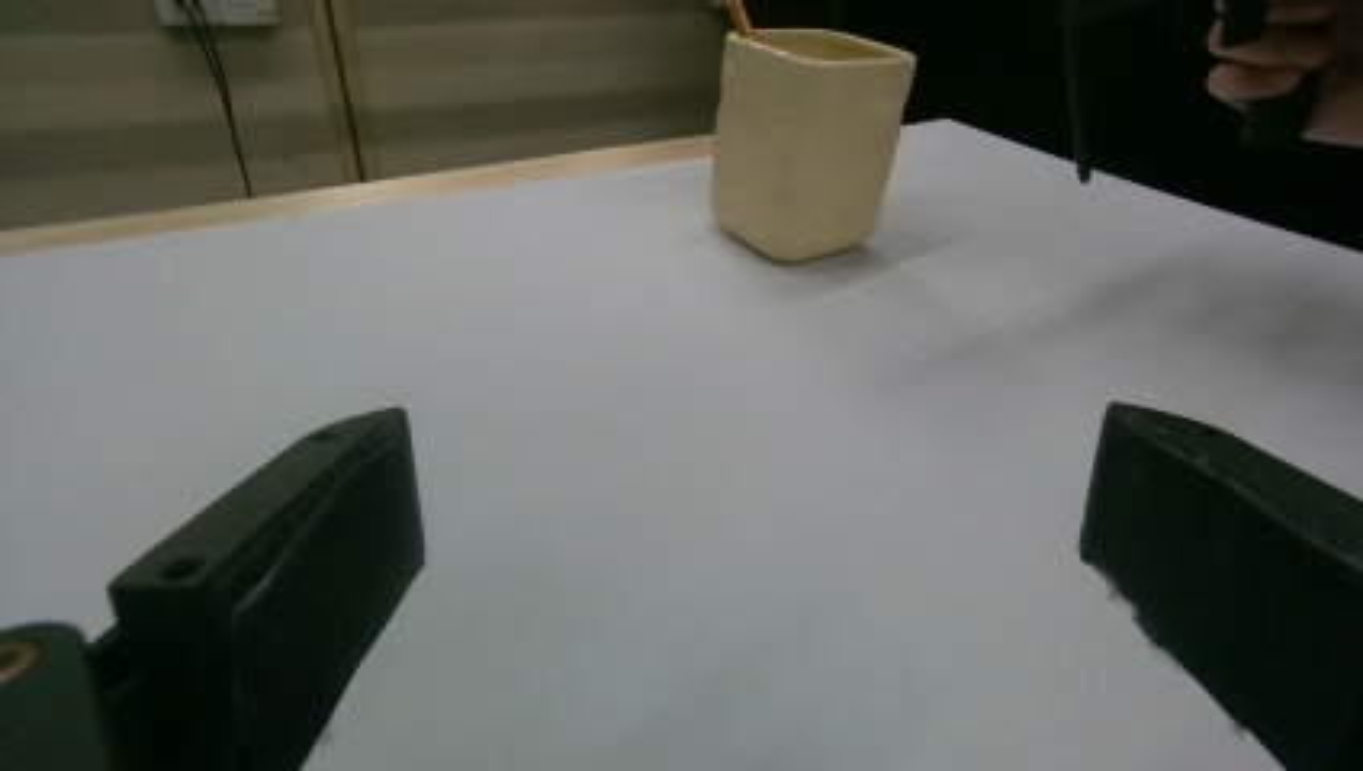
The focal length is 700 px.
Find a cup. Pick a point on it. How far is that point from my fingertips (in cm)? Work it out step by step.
Where the fingertips would meet: pixel (745, 426), depth ≈ 11.2 cm
Cup: pixel (814, 85), depth ≈ 33.7 cm
Ahead = object depth - fingertip depth = 33.7 - 11.2 = 22.5 cm
Right of the fingertips ≈ 5.5 cm
Down from the fingertips ≈ -15.2 cm
Distance = √(ahead² + right² + down²) = √(22.5² + 5.5² + (-15.2)²) = 27.7 cm
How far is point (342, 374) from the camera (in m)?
0.28
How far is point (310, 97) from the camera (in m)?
1.31
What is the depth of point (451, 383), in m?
0.29
